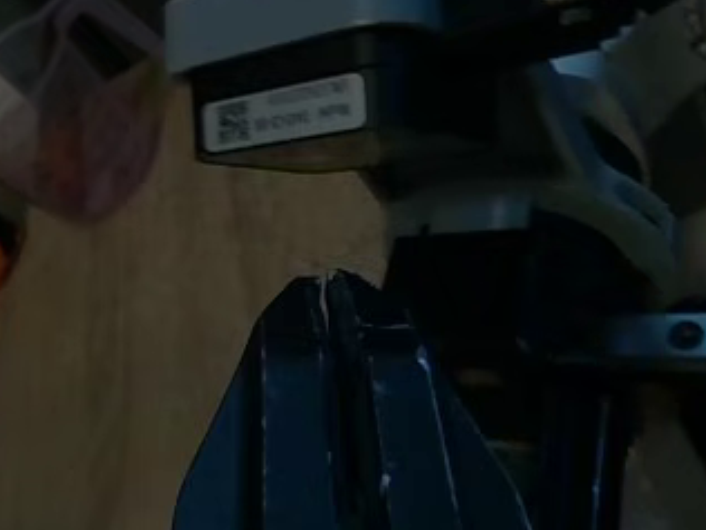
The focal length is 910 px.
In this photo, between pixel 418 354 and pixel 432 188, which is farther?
pixel 432 188

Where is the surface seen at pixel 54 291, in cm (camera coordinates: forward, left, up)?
(52.9, 17.6, -1.5)

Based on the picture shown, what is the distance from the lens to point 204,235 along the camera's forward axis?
1.592 ft

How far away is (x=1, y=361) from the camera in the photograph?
51.9cm

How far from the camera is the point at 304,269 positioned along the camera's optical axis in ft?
1.43

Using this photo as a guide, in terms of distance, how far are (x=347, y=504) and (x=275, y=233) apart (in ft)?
1.27

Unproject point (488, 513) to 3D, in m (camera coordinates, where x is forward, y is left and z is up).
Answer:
(0.073, -0.010, -0.019)

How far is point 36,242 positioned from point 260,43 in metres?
0.47

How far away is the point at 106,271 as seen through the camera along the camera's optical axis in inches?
20.24

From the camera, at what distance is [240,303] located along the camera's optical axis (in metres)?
0.45

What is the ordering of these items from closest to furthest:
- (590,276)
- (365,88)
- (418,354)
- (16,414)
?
(418,354), (365,88), (590,276), (16,414)

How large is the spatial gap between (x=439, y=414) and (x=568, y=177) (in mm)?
118

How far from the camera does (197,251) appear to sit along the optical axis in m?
0.48

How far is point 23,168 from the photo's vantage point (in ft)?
1.63

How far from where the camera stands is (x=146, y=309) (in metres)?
0.48

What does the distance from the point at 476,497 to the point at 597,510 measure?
0.382 feet

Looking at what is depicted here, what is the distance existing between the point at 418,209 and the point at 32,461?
0.33 m

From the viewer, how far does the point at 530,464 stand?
19.3 cm

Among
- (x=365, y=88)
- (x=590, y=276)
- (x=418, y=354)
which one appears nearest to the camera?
(x=418, y=354)

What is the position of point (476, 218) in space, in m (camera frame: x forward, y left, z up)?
(0.198, -0.026, 0.010)

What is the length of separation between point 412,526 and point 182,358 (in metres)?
0.39

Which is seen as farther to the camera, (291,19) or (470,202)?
(470,202)

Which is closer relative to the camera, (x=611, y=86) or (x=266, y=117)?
(x=266, y=117)
